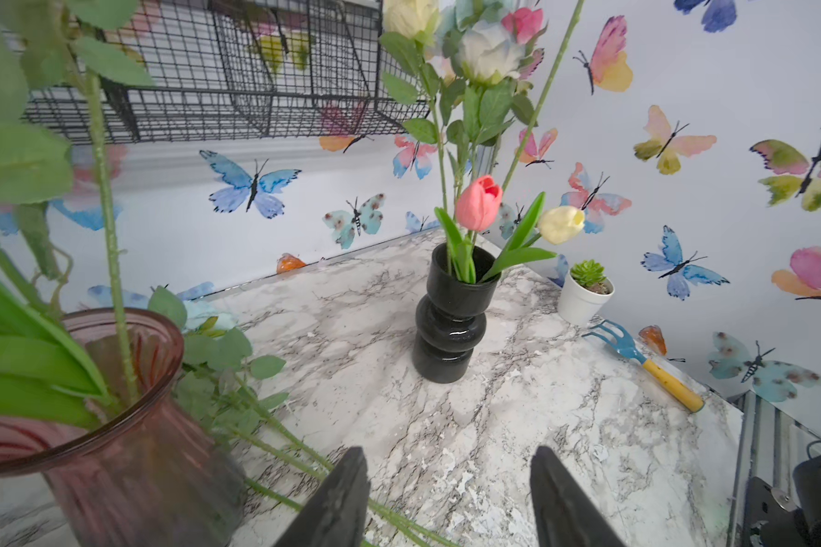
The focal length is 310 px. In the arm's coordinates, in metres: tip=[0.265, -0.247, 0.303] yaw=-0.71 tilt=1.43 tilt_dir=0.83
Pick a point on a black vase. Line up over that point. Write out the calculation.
Black vase: at (449, 326)
Where the gripper would land: below the image
Offset right in the image ≈ 0.042 m
Offset up in the image ≈ 0.258 m
Image right, in the arm's axes = (cos(yaw), sin(yaw)) = (cos(-0.71), sin(-0.71)) = (0.758, -0.652)
Image up, in the arm's axes = (-sin(yaw), cos(yaw)) = (0.652, 0.758)
Move = offset right × image right + offset up × image up = 0.042 × (0.758, -0.652) + 0.258 × (0.652, 0.758) = (0.200, 0.168) m
Target = tip + move = (0.265, -0.247) + (0.200, 0.168) = (0.465, -0.079) m
Distance to move = √(0.200² + 0.168²) = 0.261 m
Already lined up (within 0.02 m)? 0.261 ≥ 0.02, so no
